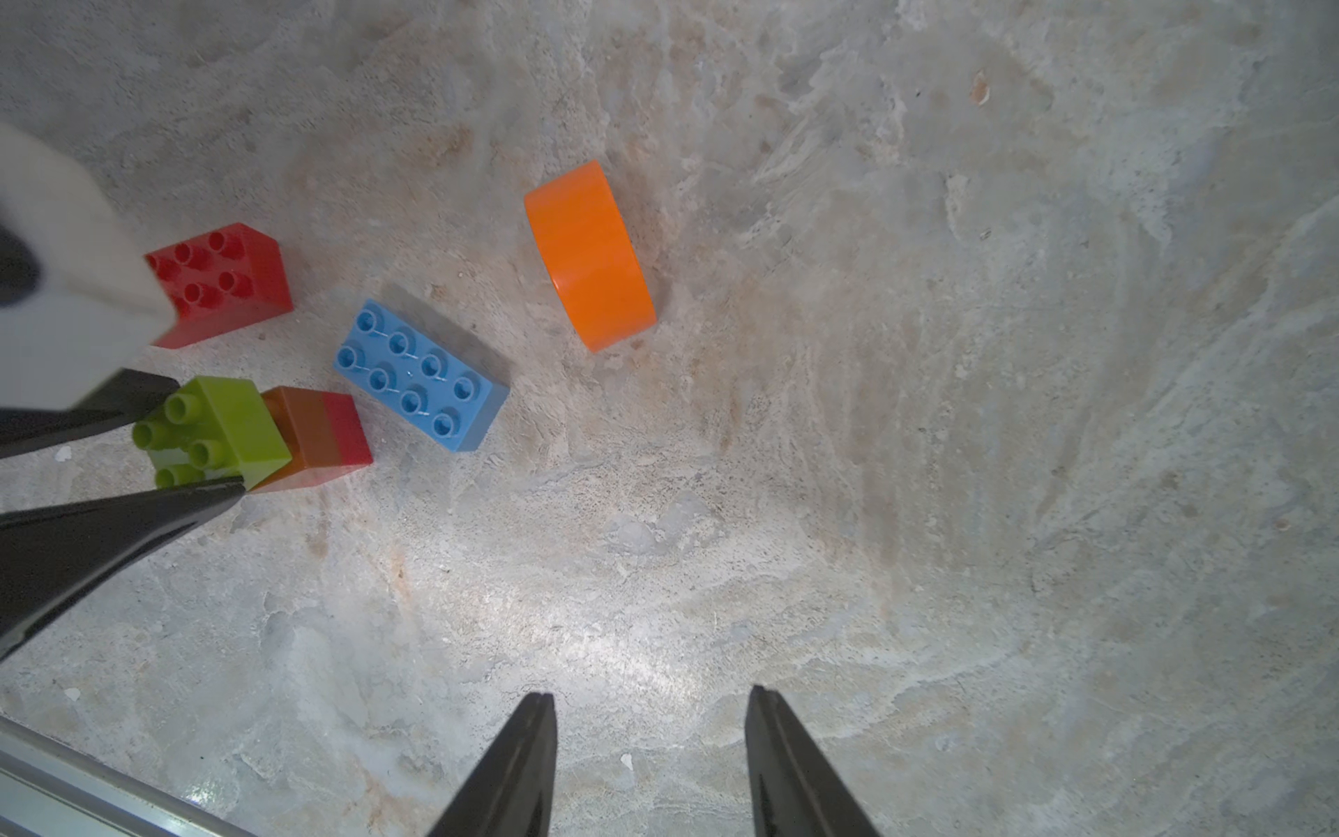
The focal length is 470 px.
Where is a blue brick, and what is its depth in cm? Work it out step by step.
Pixel: (439, 393)
Opposite edges: (396, 412), (439, 346)
Span in the image = √((439 - 396)² + (412 - 346)²) = 79 px
Physical span ≈ 3.1 cm
Depth = focal length × physical span / span in the image = 470 × 3.1 / 79 = 18.4 cm
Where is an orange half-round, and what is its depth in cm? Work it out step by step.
Pixel: (579, 228)
Opposite edges: (550, 273), (630, 242)
Span in the image = √((630 - 550)² + (273 - 242)²) = 86 px
Physical span ≈ 3.1 cm
Depth = focal length × physical span / span in the image = 470 × 3.1 / 86 = 16.9 cm
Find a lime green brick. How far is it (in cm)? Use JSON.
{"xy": [211, 434], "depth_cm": 16.8}
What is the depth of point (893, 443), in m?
0.199
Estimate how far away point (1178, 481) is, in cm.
19.1
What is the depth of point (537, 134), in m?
0.210
